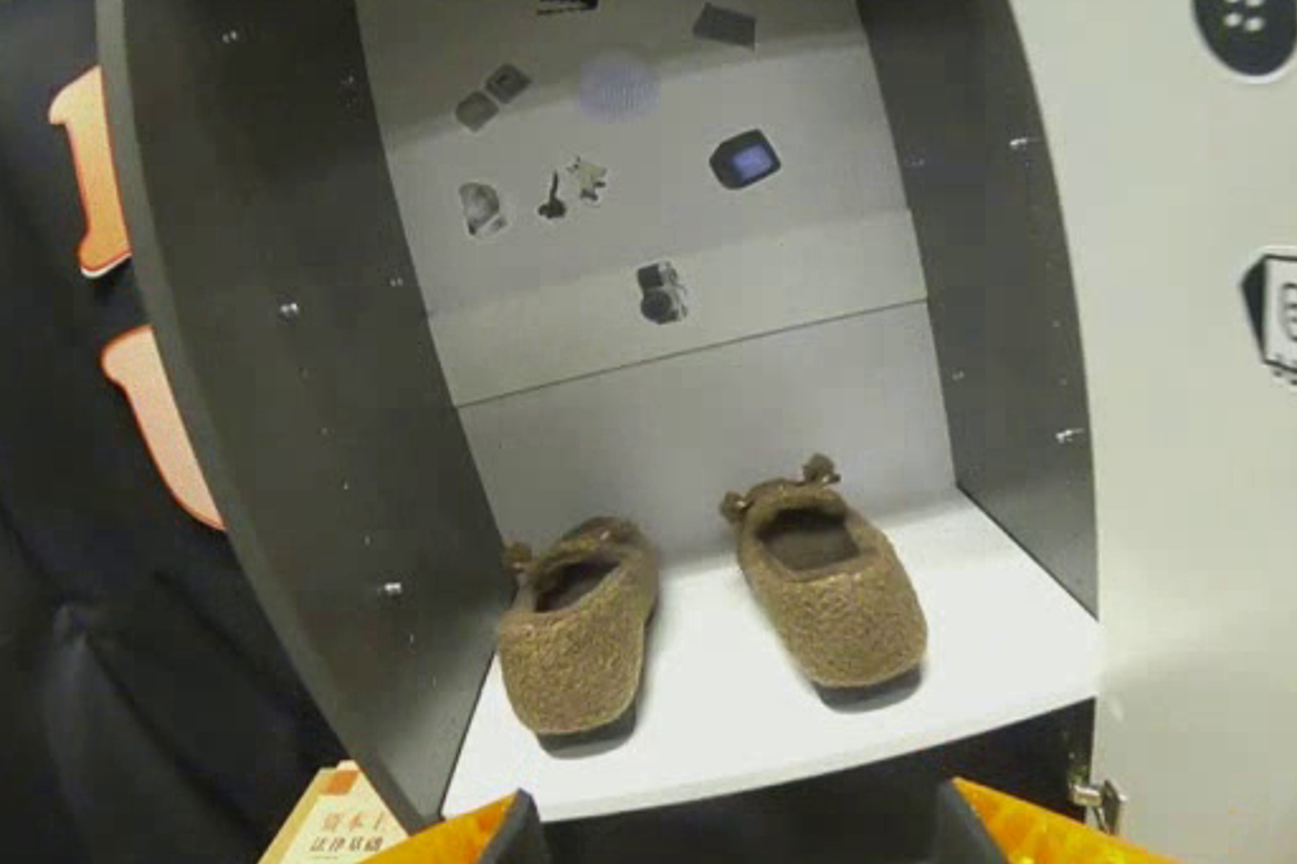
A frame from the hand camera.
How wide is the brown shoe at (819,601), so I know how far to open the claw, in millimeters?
69 millimeters
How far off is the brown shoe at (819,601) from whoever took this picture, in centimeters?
37.8 centimeters
